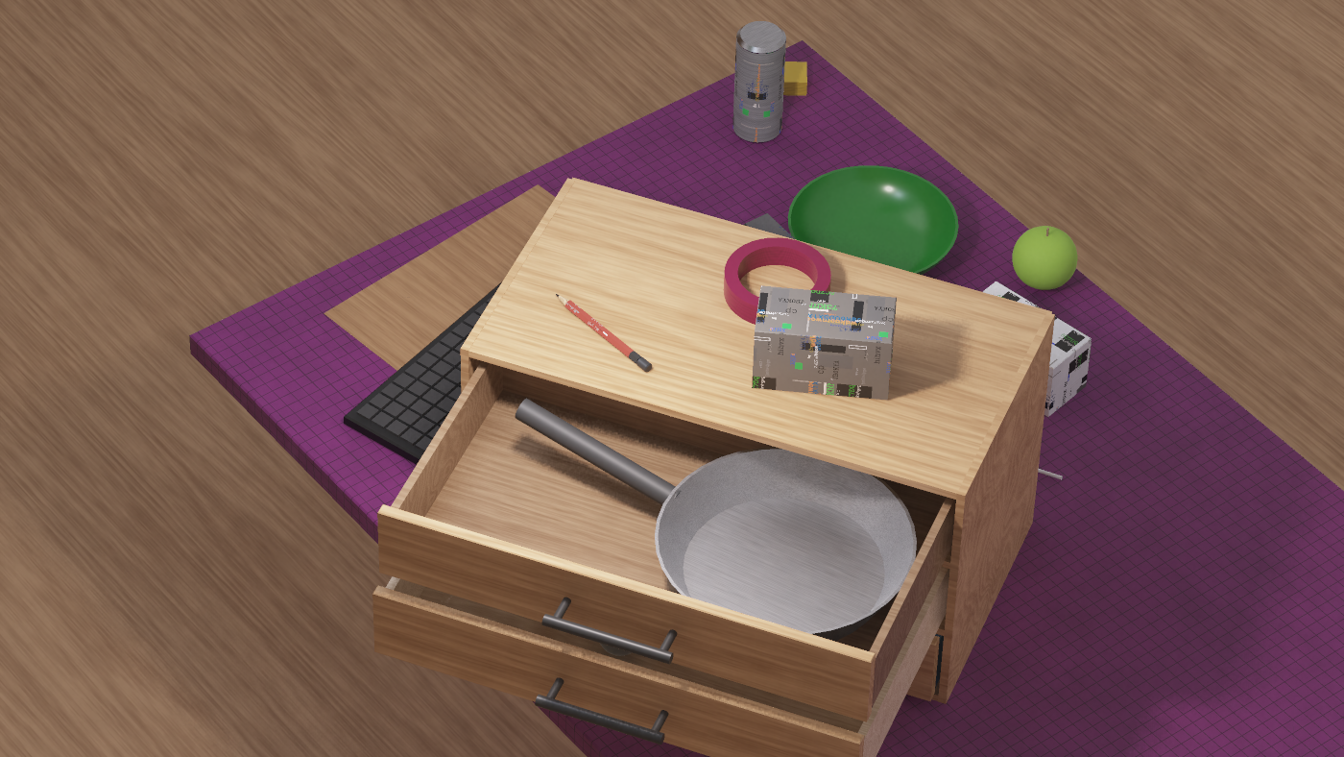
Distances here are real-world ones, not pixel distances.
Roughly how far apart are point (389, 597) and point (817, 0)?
209.5 centimetres

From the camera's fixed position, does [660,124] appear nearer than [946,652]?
No

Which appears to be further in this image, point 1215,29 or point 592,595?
point 1215,29

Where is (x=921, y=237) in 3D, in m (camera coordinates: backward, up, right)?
(-4.827, 0.148, 0.263)

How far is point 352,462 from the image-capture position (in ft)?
15.024

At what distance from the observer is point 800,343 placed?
4215 mm

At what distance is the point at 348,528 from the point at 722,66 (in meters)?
0.966

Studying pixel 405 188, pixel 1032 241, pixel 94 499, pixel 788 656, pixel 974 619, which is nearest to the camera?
pixel 788 656

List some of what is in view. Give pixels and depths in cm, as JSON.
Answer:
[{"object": "bowl", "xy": [876, 217], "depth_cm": 485.3}, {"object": "pencil", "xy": [606, 334], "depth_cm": 429.8}]

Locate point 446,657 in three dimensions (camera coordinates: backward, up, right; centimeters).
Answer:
(-422.2, -25.8, -20.8)

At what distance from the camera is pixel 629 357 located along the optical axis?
4.281 metres

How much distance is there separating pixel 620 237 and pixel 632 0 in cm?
174.2

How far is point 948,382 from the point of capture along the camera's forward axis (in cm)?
427.3

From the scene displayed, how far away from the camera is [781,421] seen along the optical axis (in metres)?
4.231

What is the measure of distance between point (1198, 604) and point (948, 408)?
1.269 ft

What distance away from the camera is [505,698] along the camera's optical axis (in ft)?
17.071

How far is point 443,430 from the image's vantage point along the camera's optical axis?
13.937 feet

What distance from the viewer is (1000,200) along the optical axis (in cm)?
583.6
